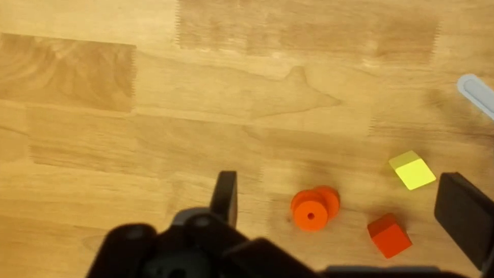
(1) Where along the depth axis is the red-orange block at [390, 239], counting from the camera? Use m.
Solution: approx. 0.403 metres
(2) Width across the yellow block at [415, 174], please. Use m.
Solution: approx. 0.029 metres
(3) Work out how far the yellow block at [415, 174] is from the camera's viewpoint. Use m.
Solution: approx. 0.380 metres
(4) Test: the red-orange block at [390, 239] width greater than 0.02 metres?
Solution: yes
